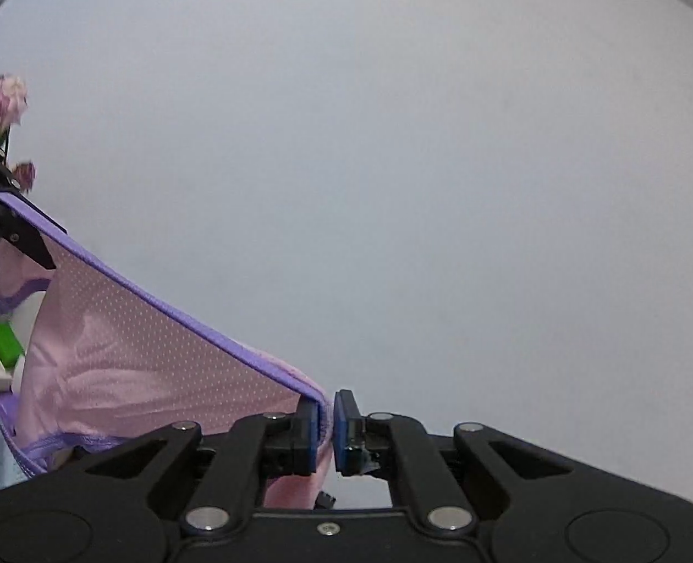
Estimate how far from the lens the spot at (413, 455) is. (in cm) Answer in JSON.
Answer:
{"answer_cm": 7.9}
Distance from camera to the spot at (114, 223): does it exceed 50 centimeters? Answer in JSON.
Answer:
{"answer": true}
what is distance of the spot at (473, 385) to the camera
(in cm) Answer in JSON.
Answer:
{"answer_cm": 60.8}
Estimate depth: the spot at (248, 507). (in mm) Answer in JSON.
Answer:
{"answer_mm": 57}
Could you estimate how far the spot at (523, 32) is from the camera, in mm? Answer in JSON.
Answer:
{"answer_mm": 683}
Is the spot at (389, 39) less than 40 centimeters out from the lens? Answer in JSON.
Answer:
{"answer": false}
